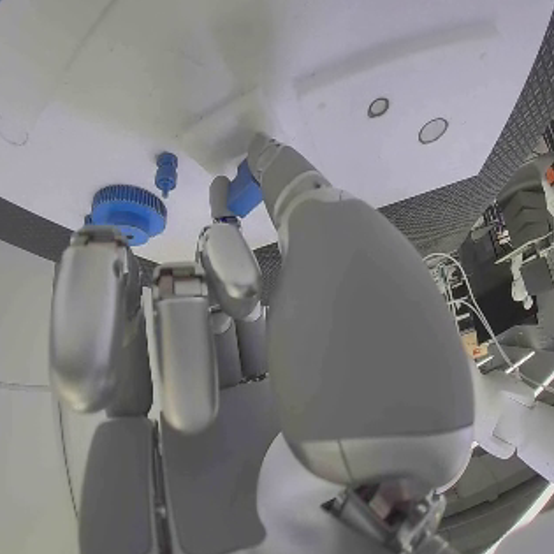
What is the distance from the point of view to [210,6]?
6.4 cm

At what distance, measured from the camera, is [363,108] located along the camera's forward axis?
4.28 inches

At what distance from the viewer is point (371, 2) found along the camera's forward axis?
6.6 cm

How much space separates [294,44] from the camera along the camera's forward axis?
0.084 meters

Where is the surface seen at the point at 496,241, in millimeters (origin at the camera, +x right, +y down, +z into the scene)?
(2371, -225, 1883)

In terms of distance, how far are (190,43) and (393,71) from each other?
0.095 metres

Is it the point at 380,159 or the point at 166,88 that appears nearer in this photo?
the point at 166,88

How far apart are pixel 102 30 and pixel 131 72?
0.022m

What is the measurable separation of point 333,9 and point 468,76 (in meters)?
0.088

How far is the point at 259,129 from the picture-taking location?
0.119 m

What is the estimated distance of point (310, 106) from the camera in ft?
0.349

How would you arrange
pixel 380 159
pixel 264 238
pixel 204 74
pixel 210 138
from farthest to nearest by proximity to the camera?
pixel 264 238 → pixel 380 159 → pixel 210 138 → pixel 204 74

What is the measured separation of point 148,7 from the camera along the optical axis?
2.30 inches

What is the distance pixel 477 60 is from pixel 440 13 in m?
0.036

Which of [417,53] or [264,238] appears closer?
[417,53]

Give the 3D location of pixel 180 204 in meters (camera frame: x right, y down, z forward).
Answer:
(-0.081, -0.046, 0.183)

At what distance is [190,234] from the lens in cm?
23.4

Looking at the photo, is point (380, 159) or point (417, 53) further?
point (380, 159)

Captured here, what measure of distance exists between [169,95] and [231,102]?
0.032 meters

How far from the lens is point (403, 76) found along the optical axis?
3.55 inches

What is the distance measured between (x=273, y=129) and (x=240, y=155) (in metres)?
0.025

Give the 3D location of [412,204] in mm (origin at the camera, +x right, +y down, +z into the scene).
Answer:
(161, -65, 247)

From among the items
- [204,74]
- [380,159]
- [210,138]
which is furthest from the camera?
[380,159]
